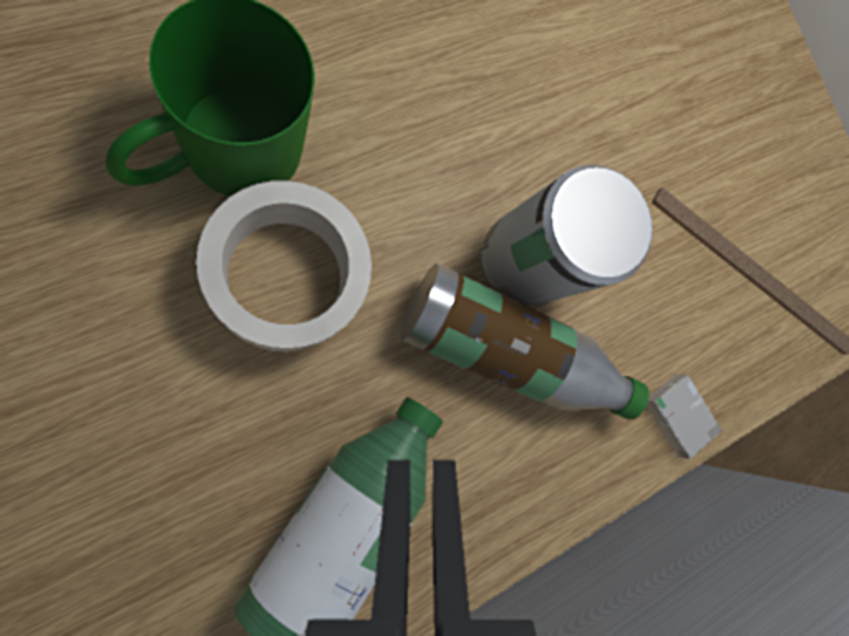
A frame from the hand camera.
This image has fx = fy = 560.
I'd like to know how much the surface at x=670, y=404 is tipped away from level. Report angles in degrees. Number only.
1
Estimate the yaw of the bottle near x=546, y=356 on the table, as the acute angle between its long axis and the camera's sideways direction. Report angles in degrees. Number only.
23
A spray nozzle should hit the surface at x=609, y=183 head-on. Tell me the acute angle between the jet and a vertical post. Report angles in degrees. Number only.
1
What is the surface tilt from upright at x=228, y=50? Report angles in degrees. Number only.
1
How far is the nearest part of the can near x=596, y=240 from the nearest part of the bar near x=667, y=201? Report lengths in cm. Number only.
9
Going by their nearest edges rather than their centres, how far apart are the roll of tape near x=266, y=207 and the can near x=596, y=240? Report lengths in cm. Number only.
9
